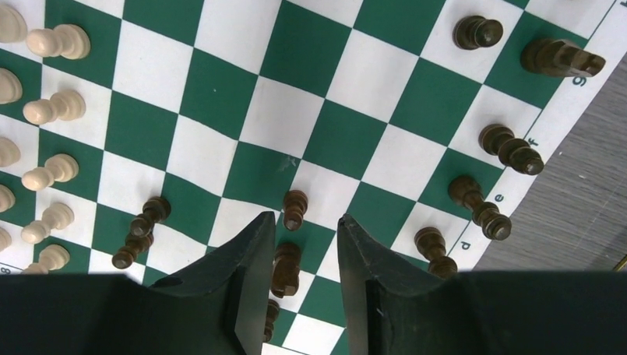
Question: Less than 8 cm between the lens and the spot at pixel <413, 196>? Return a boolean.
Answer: False

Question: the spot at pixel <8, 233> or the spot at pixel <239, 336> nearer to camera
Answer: The spot at pixel <239, 336> sits closer.

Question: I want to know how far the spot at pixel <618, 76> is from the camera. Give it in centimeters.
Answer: Roughly 17.3 cm from the viewpoint.

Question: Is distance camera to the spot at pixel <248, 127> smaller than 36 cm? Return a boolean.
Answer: True

